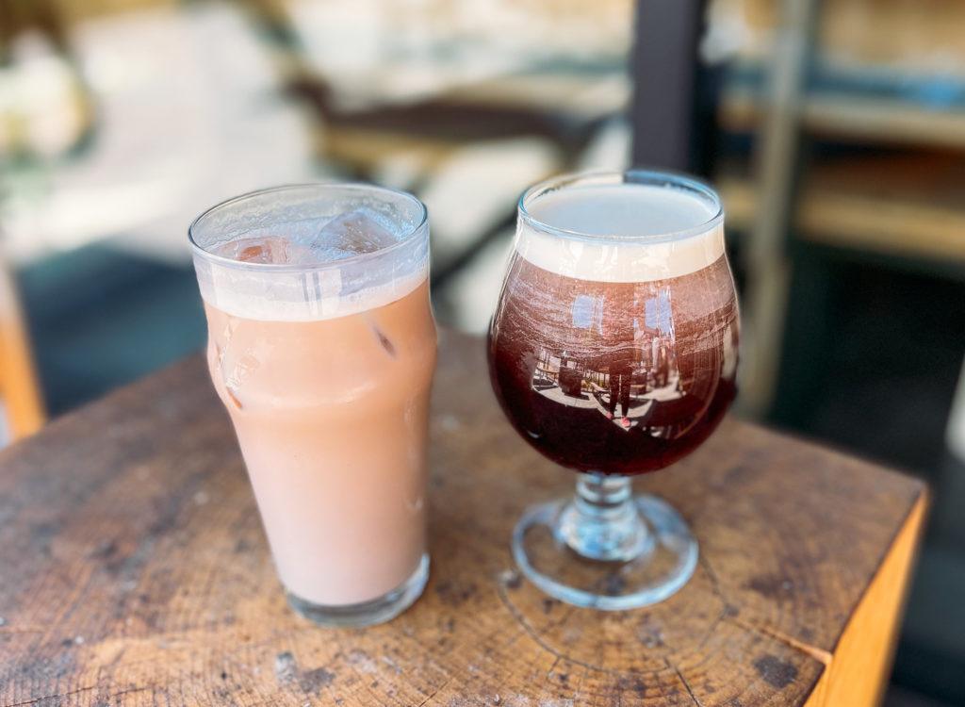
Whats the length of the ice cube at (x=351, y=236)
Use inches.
1.1 in
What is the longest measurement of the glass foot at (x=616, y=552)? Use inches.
3.0 in
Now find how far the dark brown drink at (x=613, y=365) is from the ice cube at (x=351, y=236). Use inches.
4.1 in
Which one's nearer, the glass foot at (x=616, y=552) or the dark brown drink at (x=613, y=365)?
The dark brown drink
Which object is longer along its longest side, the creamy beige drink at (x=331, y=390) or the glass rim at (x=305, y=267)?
The creamy beige drink
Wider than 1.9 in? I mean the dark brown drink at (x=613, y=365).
Yep
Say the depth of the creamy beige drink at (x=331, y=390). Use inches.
17.6 in
